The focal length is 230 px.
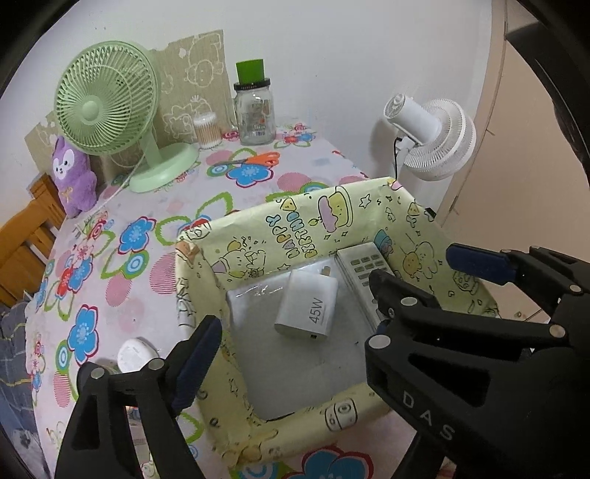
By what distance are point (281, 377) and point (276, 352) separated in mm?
24

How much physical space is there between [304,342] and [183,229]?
0.228 meters

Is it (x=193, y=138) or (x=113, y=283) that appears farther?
(x=193, y=138)

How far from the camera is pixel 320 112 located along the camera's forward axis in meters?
0.545

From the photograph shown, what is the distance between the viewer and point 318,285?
198 millimetres

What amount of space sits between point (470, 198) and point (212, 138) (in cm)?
116.0

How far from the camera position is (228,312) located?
19.9 cm

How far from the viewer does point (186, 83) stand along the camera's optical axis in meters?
0.358

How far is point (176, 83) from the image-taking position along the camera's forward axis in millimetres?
347

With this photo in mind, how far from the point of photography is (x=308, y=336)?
185mm

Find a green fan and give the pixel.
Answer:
[107, 107]

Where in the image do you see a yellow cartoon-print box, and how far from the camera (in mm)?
(317, 217), 188 mm

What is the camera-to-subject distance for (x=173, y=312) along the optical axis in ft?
0.719

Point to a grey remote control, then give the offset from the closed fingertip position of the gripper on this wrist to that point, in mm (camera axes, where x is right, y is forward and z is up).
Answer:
(360, 271), offset (59, 79, 22)

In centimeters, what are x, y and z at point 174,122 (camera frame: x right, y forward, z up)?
(-29.7, 41.8, 32.7)

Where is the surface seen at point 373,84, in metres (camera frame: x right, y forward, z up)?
(0.227, 0.506, 0.520)

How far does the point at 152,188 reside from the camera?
361 millimetres

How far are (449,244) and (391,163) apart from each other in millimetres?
787

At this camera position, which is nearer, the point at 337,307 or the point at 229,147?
the point at 337,307

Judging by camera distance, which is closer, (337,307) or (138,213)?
(337,307)
